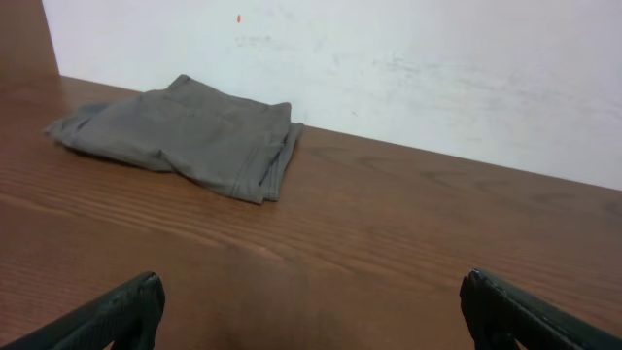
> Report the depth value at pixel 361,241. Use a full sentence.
Along the camera's viewing axis, pixel 361,241 is 35.9 centimetres out.
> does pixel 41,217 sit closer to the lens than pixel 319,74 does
Yes
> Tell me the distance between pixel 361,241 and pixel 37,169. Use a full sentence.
The actual distance between pixel 361,241 and pixel 37,169 is close to 38.8 centimetres.
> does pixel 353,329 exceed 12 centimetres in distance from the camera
Yes
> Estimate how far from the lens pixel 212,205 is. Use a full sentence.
Looking through the camera, pixel 212,205 is about 36.8 centimetres away.
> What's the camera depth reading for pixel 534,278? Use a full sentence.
The camera sees pixel 534,278 at a depth of 35.7 centimetres.
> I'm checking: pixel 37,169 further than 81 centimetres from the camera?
No
